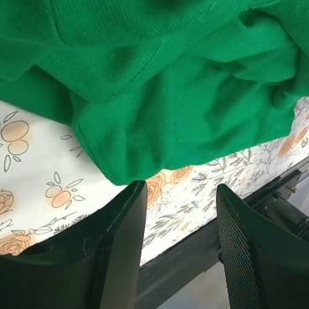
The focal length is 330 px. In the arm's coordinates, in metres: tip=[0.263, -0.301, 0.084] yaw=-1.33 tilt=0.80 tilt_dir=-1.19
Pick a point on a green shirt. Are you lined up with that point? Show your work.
Green shirt: pixel (173, 53)
Spot straight below the gripper: (107, 131)
Error right in the image: about 0.024 m
Error up in the image: about 0.047 m
Image right, in the arm's axes = (cos(yaw), sin(yaw)) = (cos(-1.33), sin(-1.33)) = (0.238, -0.971)
Image up, in the arm's axes = (-sin(yaw), cos(yaw)) = (0.971, 0.238)
Move = error right * image right + error up * image up = 0.024 * (0.238, -0.971) + 0.047 * (0.971, 0.238) = (0.051, -0.012) m
New position = tip + move = (0.263, -0.301) + (0.051, -0.012) = (0.314, -0.313) m
Distance to move = sqrt(0.051^2 + (-0.012)^2) = 0.052 m
Lined up (within 0.02 m)? 0.052 >= 0.02, so no
